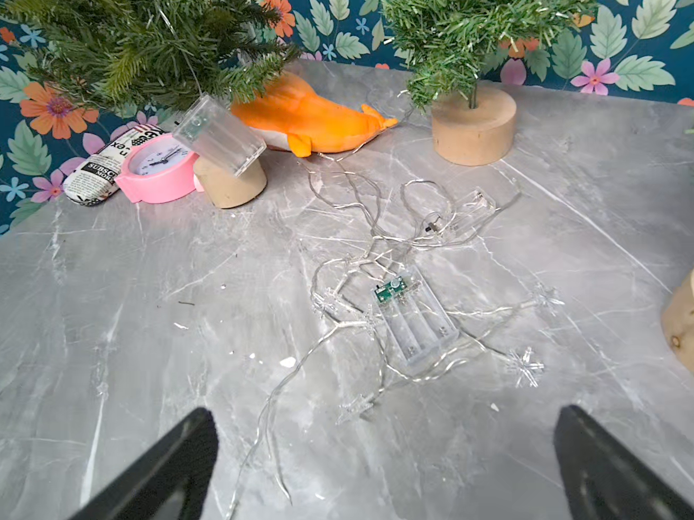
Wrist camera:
Question: sideways move needed to align with the lidless battery holder at (421, 327)?
A. 4 cm to the left
B. 4 cm to the right
Answer: B

Question: Quick sanity check: is the orange whale plush closer than 30 cm to the end effector tips?
A. No
B. Yes
Answer: A

Question: How far ahead, along the approach direction, is the lidless battery holder at (421, 327) from the gripper fingers?
A. 33 cm
B. 19 cm
Answer: B

